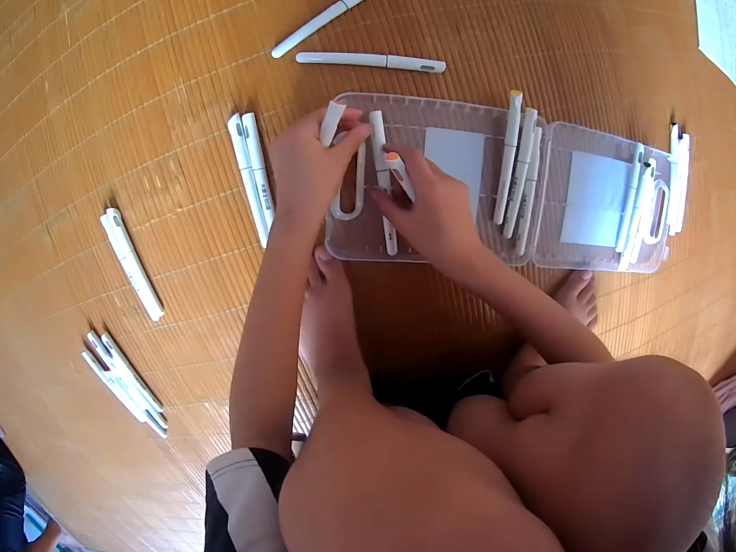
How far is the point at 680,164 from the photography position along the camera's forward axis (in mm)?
319

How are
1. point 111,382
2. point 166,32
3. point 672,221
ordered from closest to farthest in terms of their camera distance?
point 166,32, point 672,221, point 111,382

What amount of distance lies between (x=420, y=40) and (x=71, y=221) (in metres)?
0.43

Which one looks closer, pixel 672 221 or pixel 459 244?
pixel 459 244

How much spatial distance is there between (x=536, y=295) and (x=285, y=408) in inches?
9.00

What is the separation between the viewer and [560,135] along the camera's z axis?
12.60 inches

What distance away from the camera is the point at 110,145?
0.28 metres

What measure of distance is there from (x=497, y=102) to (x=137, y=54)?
364mm

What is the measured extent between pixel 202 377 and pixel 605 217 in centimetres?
52.1

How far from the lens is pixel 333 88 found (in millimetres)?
295

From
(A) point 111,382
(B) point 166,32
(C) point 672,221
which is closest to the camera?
(B) point 166,32

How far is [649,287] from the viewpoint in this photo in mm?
392

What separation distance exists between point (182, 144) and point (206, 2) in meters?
0.15

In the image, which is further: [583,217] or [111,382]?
[111,382]

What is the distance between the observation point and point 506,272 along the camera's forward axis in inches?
11.08

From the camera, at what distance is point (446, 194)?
26.8cm

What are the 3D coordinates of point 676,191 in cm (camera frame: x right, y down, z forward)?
(41.2, -10.6, 33.3)

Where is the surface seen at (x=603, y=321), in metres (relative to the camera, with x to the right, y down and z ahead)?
(0.318, 0.063, 0.405)

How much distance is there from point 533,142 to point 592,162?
0.307 ft

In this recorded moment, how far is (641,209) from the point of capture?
0.33m

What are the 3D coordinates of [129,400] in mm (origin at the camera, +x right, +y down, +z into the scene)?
(-337, 182, 408)

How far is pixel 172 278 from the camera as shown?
0.35m
